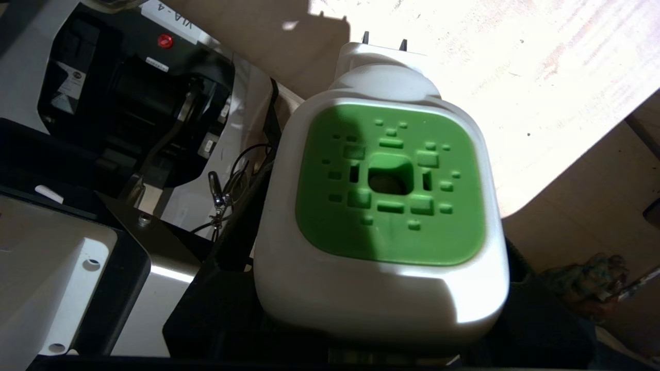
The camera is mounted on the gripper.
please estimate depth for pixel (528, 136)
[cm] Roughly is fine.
22cm.

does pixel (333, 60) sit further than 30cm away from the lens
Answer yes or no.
No.

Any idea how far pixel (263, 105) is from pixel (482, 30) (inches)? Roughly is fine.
23in.

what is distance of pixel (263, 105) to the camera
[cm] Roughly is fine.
72cm.

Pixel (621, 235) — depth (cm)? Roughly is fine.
138cm.

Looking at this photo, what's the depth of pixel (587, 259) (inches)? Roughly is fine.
56in.

